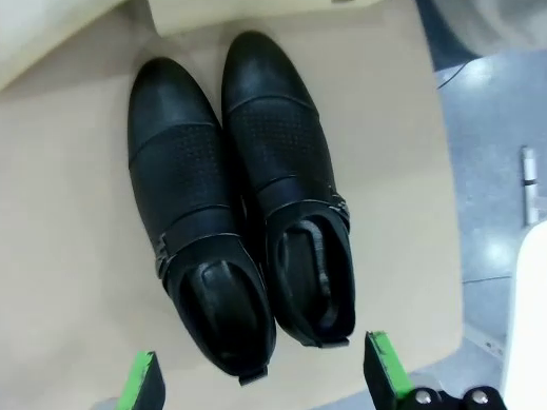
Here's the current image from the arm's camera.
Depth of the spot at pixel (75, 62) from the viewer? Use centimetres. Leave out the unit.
31
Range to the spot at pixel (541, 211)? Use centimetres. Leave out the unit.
147
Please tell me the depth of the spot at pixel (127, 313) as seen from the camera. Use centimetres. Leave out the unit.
34
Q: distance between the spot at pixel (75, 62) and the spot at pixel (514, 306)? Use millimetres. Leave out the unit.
604
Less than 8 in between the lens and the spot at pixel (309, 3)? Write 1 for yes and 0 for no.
0
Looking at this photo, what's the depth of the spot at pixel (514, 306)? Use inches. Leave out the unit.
18
